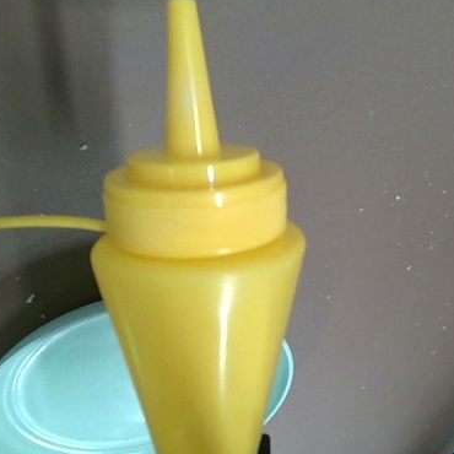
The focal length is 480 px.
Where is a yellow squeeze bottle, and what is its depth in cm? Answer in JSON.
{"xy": [198, 257], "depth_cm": 8.6}
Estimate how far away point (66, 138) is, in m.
0.194
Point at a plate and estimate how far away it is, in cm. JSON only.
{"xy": [55, 419], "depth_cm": 30.2}
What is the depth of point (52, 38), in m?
0.169
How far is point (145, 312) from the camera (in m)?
0.085
